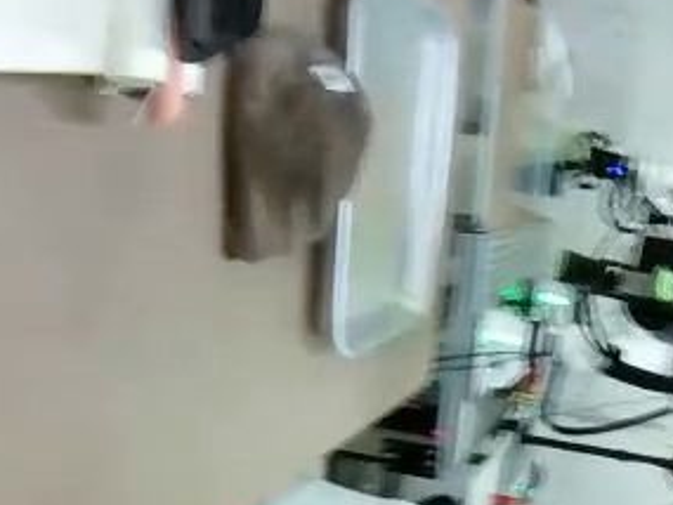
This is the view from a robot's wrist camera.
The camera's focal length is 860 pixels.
Prompt: Which sits in front relative to the camera, point [473, 27] or point [584, 116]?
Response: Point [473, 27]

Prompt: Which is closer to where the photo was taken from, point [423, 60] or point [36, 350]?
Response: Point [36, 350]

Prompt: Is point [511, 371] set back farther from the camera than point [381, 218]? (Y/N)
Response: Y

Prompt: Distance of point [473, 27] relative to point [584, 116]?
Response: 1.67 m

